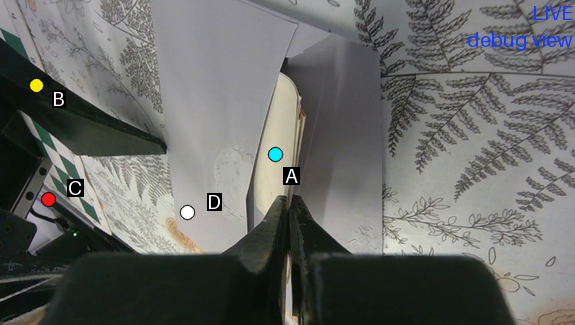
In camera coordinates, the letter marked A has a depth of 152mm.
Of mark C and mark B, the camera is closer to mark B.
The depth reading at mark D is 258mm.
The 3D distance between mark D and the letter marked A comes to 141mm.
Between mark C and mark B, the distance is 440mm.
